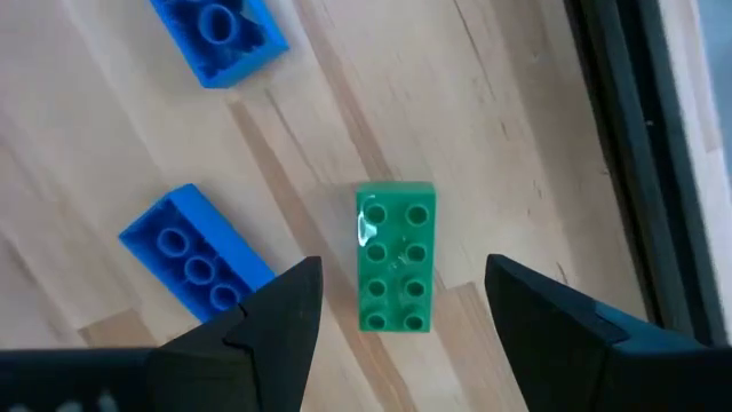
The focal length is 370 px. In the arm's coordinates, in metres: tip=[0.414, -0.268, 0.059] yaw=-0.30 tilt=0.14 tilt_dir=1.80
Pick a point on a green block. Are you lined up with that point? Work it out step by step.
Green block: pixel (395, 258)
Where the gripper would land: (406, 231)
Offset right in the picture ≈ -0.005 m
Offset up in the picture ≈ -0.012 m
Picture right, in the arm's axes = (cos(yaw), sin(yaw)) = (cos(-0.30), sin(-0.30)) = (0.955, -0.296)
Picture up, in the arm's axes = (-sin(yaw), cos(yaw)) = (0.296, 0.955)
Move = offset right × picture right + offset up × picture up = -0.005 × (0.955, -0.296) + (-0.012) × (0.296, 0.955) = (-0.008, -0.010) m
Target = tip + move = (0.414, -0.268) + (-0.008, -0.010) = (0.406, -0.278) m
Distance to move = √((-0.008)² + (-0.010)²) = 0.013 m
Lined up (within 0.02 m)? 0.013 < 0.02, so yes
